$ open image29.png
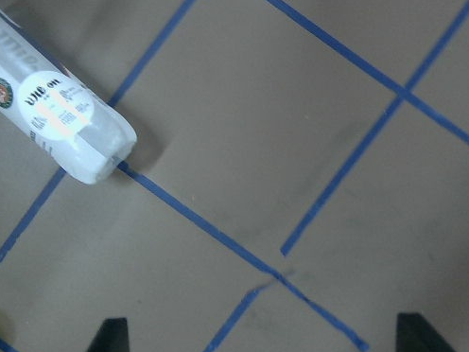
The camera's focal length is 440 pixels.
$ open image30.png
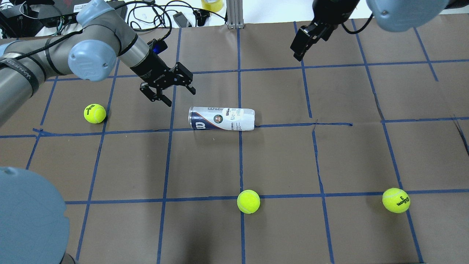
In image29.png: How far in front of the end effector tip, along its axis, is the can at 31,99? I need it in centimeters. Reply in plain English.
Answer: Moving straight along its axis, the tool tip reaches the level of the can at 31,99 after 24.4 centimetres.
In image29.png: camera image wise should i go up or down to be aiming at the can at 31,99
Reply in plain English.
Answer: In the gripper's camera frame, the direction toward the can at 31,99 is up.
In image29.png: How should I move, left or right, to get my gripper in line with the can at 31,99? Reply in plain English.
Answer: The can at 31,99 is positioned to the gripper's left.
